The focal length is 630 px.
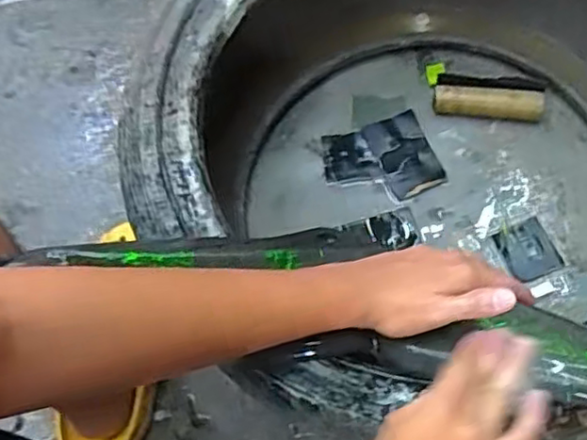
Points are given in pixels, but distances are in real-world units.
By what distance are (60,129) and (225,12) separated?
322 mm

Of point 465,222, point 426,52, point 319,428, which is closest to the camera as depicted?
point 319,428

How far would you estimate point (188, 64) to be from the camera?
623 mm

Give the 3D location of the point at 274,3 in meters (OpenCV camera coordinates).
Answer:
(-0.016, -0.262, 0.815)

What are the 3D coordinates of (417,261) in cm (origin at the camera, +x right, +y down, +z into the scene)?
(9.6, 3.2, 47.9)

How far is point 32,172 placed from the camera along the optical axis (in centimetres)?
83.7

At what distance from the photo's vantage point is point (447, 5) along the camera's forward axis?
84.8 centimetres

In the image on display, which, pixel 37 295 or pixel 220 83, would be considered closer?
pixel 37 295

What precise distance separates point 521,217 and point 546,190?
5.3 cm

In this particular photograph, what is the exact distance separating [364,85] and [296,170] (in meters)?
0.152

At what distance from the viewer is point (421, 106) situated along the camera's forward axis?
0.829 m

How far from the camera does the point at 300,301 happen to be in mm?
423

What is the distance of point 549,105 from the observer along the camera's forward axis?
790 millimetres

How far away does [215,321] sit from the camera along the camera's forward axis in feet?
1.274

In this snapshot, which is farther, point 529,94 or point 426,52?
point 426,52

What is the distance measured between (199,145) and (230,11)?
14.2 cm

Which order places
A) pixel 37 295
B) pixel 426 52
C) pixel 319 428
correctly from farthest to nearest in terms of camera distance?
pixel 426 52 → pixel 319 428 → pixel 37 295

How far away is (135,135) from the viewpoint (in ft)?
1.936

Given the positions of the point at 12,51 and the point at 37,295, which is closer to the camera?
the point at 37,295

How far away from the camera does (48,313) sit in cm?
33.5

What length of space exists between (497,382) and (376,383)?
3.70 inches

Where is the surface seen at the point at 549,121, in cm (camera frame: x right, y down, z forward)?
(33.3, -13.0, 78.5)

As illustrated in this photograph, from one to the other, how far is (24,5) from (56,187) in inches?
10.79
